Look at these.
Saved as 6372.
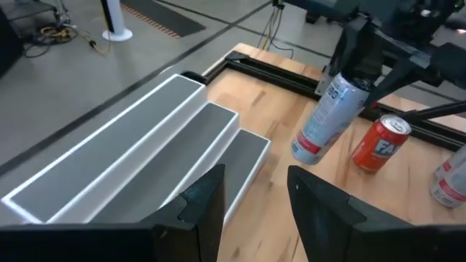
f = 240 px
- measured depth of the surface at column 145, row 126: 38.8cm
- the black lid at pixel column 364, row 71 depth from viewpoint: 32.1cm
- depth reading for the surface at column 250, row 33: 291.4cm
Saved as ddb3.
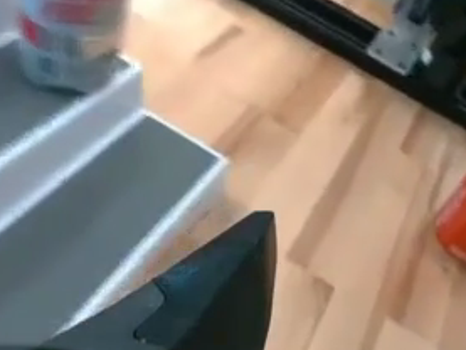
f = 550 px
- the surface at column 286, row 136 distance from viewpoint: 49.6cm
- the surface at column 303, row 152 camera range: 48.7cm
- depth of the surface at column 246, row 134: 48.6cm
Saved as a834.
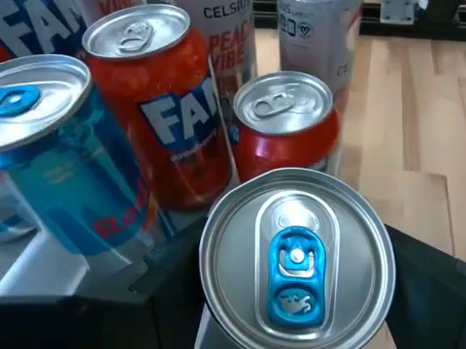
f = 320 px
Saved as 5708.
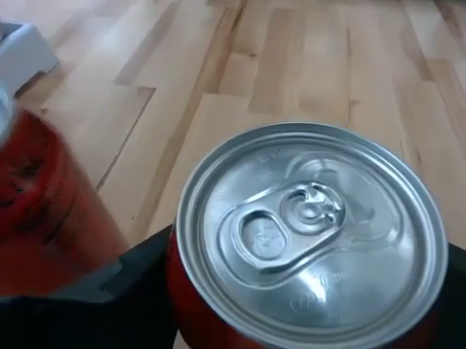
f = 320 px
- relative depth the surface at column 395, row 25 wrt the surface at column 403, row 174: 29.6cm
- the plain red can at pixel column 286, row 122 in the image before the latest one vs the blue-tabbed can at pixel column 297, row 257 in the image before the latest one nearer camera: the blue-tabbed can
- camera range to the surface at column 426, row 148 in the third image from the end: 53.5cm
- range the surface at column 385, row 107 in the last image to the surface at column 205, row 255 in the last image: 25.9cm
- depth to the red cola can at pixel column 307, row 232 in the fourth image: 7.3cm
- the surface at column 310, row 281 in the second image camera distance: 40.1cm
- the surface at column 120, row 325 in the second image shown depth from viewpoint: 6.7cm
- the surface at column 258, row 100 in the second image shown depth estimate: 51.9cm
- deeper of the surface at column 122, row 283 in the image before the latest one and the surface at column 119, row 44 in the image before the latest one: the surface at column 119, row 44 in the image before the latest one
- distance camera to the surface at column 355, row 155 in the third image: 34.3cm
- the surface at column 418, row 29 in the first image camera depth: 26.1cm
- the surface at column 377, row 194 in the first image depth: 47.4cm
